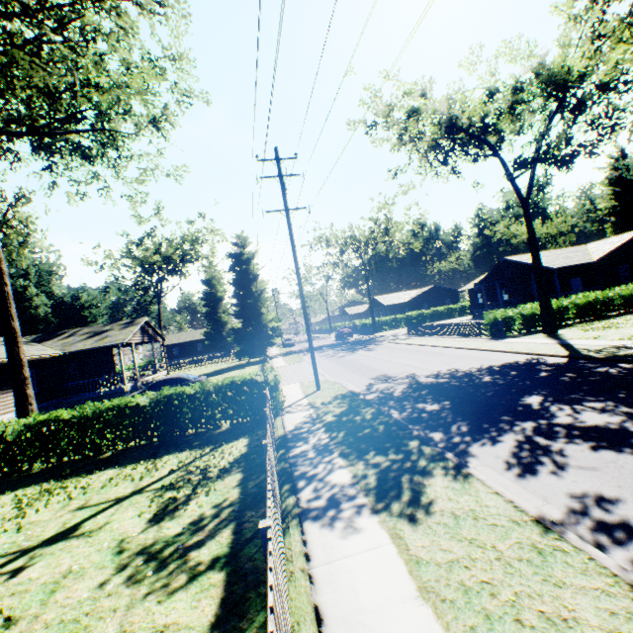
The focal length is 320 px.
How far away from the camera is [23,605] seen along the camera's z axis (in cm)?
452

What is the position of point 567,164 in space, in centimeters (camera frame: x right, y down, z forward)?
(1381, -836, 1744)

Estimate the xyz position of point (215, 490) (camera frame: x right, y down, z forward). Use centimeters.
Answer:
(-224, 384, 700)

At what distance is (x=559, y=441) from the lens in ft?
21.2

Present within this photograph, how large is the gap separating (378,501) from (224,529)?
8.89ft

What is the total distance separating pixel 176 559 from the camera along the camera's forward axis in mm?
4934

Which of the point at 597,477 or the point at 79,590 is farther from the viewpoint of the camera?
the point at 597,477

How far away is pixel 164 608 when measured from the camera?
4027 mm

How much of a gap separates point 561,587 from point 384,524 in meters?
2.12

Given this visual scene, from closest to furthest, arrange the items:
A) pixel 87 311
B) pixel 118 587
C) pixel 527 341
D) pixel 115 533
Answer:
pixel 118 587 < pixel 115 533 < pixel 527 341 < pixel 87 311

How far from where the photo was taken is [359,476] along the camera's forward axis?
20.6 ft

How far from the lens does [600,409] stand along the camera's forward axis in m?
7.59

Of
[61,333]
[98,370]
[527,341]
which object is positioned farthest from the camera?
[98,370]

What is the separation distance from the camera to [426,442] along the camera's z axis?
7266 millimetres

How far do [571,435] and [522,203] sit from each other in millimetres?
19125

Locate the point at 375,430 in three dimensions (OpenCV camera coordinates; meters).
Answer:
(1.59, 3.09, 8.57)

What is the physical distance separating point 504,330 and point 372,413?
1695 cm

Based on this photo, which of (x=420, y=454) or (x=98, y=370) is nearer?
(x=420, y=454)

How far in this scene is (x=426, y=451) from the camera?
22.4 ft

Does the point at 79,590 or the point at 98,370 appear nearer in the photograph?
the point at 79,590

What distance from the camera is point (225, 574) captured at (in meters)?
4.44

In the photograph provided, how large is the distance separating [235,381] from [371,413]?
5.06m

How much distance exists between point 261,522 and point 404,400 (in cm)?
893
